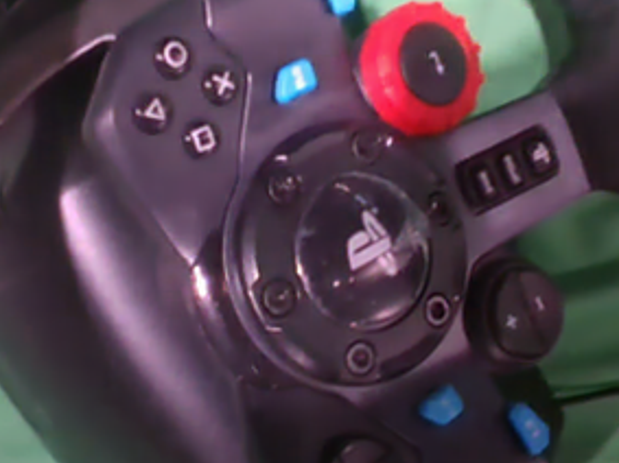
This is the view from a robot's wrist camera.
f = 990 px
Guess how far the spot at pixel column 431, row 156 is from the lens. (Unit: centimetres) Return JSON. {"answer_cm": 27.6}
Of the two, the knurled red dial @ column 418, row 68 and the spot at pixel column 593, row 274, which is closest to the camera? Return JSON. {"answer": "knurled red dial @ column 418, row 68"}
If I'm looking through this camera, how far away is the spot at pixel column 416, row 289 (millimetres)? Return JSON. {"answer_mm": 263}
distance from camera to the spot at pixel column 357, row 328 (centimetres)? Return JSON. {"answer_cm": 25.3}
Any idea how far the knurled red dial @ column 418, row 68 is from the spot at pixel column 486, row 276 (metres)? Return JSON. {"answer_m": 0.062}
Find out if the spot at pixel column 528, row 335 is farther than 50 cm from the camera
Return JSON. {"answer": false}
